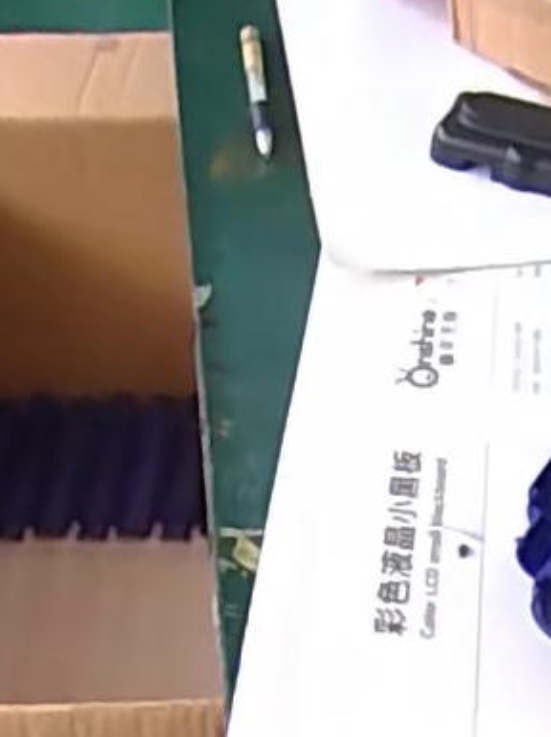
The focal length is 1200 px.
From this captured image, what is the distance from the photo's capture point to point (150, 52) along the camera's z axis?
3.461 ft

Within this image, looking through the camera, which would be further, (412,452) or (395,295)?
(395,295)

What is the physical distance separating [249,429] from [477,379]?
4.09 inches

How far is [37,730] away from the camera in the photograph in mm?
573

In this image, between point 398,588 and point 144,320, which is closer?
point 398,588

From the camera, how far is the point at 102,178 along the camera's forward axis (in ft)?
3.384

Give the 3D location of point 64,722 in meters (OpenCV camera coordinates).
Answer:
(-0.103, 0.172, 0.571)

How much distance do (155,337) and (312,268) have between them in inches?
21.10

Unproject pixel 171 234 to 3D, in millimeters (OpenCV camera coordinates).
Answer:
(-90, -114, 1053)

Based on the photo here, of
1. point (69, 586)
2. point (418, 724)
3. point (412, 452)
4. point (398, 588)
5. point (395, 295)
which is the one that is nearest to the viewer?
point (418, 724)

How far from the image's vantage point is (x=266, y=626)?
43.3 cm

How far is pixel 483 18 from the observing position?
0.708 metres

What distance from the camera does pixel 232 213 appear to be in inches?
26.13

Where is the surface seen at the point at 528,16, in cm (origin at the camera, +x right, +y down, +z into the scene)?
(13.9, -19.2, 68.0)

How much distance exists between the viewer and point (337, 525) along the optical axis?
47.2 cm

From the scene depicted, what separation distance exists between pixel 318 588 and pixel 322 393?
0.338ft

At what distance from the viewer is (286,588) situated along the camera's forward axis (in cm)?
44.7

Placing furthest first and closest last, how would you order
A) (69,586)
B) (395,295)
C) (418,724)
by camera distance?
(69,586) > (395,295) > (418,724)

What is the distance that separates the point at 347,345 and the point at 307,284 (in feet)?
0.161

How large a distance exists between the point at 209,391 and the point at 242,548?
94 mm

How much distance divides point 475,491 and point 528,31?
12.54 inches

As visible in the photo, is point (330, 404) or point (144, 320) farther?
point (144, 320)

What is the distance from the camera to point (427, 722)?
40.5 centimetres
